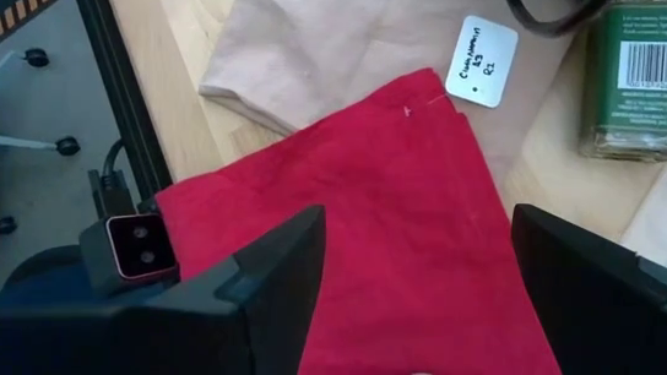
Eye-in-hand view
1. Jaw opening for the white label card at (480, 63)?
approximately 3.7 centimeters
